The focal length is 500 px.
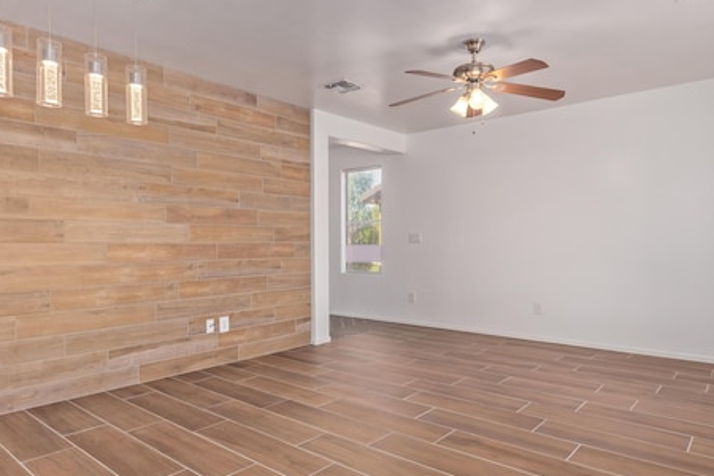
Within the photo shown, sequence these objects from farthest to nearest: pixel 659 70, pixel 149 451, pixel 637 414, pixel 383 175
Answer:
pixel 383 175 → pixel 659 70 → pixel 637 414 → pixel 149 451

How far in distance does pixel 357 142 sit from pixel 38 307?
11.7 feet

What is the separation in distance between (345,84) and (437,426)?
2868 mm

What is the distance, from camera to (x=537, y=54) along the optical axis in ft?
12.0

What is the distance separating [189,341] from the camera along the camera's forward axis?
410cm

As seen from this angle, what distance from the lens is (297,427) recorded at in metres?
2.84

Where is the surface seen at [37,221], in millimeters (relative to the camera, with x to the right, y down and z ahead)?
(-2043, -105, 3232)

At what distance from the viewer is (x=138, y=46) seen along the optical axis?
3.54 m

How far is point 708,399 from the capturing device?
3323 millimetres

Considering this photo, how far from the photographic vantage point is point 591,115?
496cm

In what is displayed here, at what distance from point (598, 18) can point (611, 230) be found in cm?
242

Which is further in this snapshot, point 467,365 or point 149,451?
point 467,365

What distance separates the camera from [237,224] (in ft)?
14.7

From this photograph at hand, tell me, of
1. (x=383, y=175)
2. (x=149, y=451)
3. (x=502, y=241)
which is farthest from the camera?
(x=383, y=175)

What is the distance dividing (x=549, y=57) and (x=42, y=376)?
416 cm

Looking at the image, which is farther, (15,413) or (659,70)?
(659,70)

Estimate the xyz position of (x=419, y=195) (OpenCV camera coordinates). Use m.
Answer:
(0.79, -0.53, 6.31)

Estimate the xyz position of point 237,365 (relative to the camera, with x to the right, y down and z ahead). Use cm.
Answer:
(-102, 110, 429)

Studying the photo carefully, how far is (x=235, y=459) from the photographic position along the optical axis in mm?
2433

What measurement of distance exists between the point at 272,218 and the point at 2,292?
2.24 m

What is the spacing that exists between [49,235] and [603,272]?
4.73 meters

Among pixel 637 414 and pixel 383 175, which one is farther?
pixel 383 175

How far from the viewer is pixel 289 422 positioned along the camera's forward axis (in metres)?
2.92
